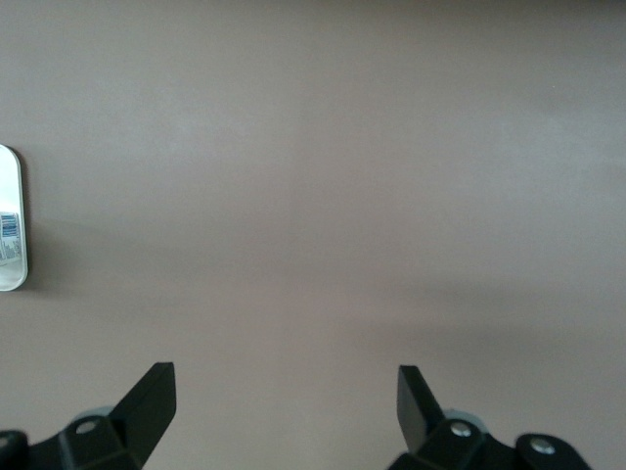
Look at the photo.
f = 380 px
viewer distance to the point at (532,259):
22.3 in
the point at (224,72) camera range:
21.1 in
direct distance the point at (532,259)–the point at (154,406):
22.9 in
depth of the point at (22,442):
4.1 in
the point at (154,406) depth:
5.1 in
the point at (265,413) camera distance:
23.9 in
